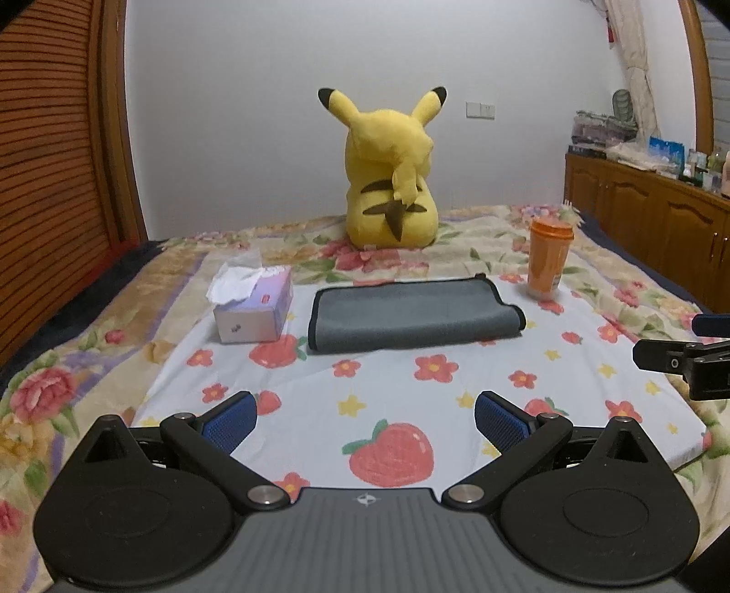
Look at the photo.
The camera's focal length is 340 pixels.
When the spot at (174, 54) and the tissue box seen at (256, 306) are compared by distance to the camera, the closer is the tissue box seen at (256, 306).
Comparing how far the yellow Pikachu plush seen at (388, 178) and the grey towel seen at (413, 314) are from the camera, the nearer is the grey towel.
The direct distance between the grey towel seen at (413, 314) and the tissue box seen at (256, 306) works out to 8.6 inches.
